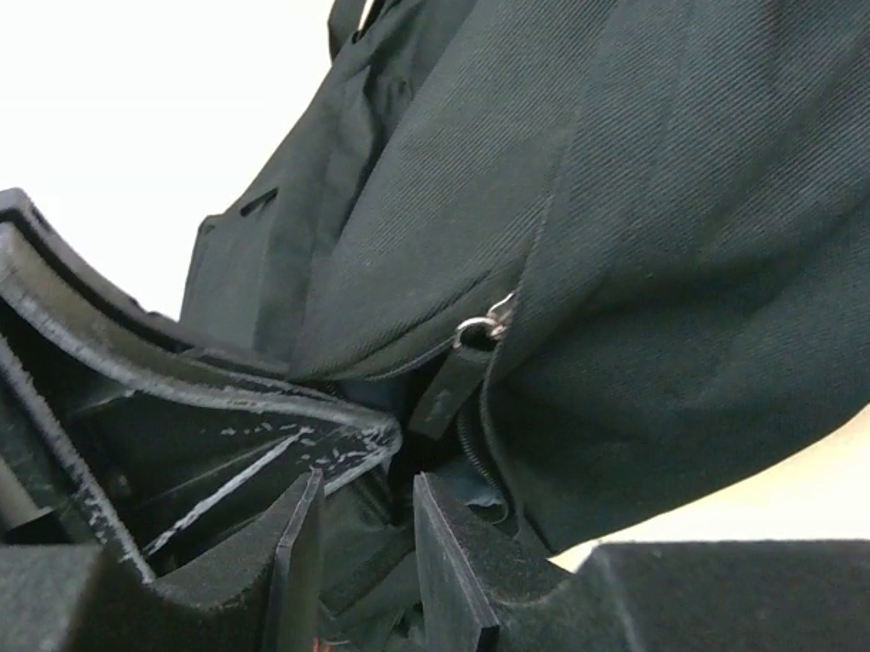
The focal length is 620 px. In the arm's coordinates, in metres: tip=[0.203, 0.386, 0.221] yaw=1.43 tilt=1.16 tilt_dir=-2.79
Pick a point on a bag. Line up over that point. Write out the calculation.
Bag: at (591, 234)
Spot straight below the gripper: (506, 481)
Gap right in the image: about 0.053 m
Gap up in the image: about 0.053 m
Image right, in the arm's axes = (cos(yaw), sin(yaw)) = (cos(1.43), sin(1.43)) = (0.140, 0.990)
Image up, in the arm's axes = (-sin(yaw), cos(yaw)) = (-0.990, 0.140)
Move = gap right * image right + gap up * image up = 0.053 * (0.140, 0.990) + 0.053 * (-0.990, 0.140) = (-0.045, 0.060) m
Goal = tip + move = (0.203, 0.386) + (-0.045, 0.060) = (0.158, 0.446) m
Length of the move = sqrt((-0.045)^2 + 0.060^2) = 0.075 m
Lined up to begin with (within 0.02 m)? 0.075 >= 0.02, so no
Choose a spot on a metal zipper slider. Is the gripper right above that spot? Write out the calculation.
Metal zipper slider: at (457, 380)
Spot straight below the gripper: (506, 481)
Gap right in the image: about 0.015 m (measured in the arm's xy plane; from this camera angle, the point appears left of the landing spot)
Gap up in the image: about 0.025 m
Image right, in the arm's axes = (cos(yaw), sin(yaw)) = (cos(1.43), sin(1.43)) = (0.140, 0.990)
Image up, in the arm's axes = (-sin(yaw), cos(yaw)) = (-0.990, 0.140)
Move = gap right * image right + gap up * image up = 0.015 * (0.140, 0.990) + 0.025 * (-0.990, 0.140) = (-0.023, 0.018) m
Goal = tip + move = (0.203, 0.386) + (-0.023, 0.018) = (0.180, 0.404) m
Length of the move = sqrt((-0.023)^2 + 0.018^2) = 0.029 m
Lined up (within 0.02 m)? 0.029 >= 0.02, so no
